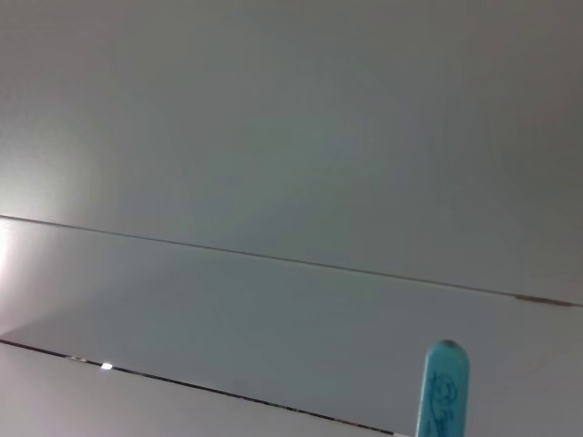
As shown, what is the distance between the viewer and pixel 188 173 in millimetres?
511

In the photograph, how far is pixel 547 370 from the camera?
58.5 centimetres

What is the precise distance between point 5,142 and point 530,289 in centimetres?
52.1

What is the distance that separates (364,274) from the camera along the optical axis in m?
0.551

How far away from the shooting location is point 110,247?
65.3 centimetres

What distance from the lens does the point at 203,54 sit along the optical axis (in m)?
0.405

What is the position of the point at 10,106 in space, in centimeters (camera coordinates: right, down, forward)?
(-26.3, -10.4, 51.0)

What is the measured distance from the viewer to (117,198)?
575 mm

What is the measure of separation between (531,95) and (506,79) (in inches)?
0.79

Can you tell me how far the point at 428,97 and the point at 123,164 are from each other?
297 mm

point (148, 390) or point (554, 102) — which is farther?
point (148, 390)

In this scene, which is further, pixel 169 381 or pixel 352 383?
pixel 169 381

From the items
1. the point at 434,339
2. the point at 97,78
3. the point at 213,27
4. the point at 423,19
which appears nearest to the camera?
the point at 423,19

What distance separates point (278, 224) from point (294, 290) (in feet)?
0.361

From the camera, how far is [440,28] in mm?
344

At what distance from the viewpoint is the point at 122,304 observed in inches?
30.04

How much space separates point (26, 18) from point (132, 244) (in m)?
0.279

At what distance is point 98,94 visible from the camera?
0.466 m

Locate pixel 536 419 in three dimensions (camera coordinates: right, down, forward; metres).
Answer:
(0.288, 0.240, 0.670)

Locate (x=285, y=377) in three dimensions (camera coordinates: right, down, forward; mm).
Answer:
(-17, 224, 787)

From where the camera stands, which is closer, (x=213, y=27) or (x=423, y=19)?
(x=423, y=19)

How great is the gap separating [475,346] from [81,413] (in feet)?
2.244

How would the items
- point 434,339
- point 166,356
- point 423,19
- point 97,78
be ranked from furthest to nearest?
point 166,356 > point 434,339 > point 97,78 > point 423,19
